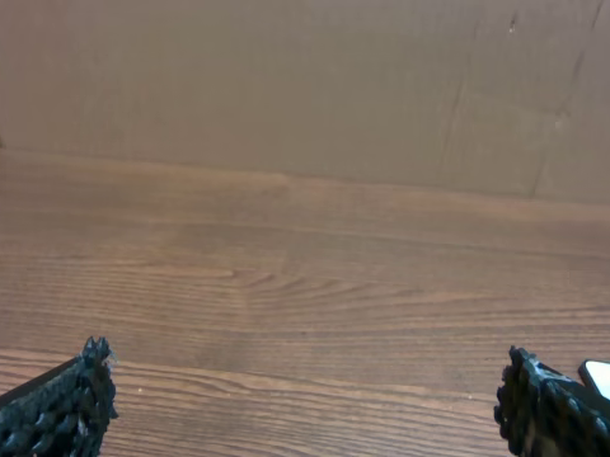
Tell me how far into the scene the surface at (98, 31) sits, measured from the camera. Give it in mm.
543mm

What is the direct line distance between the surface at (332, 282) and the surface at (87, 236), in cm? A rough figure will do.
26cm

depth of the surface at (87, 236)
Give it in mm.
440mm

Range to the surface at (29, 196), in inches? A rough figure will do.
20in

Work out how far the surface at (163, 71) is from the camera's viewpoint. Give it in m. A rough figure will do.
0.56m

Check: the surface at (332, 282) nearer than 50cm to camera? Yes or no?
Yes

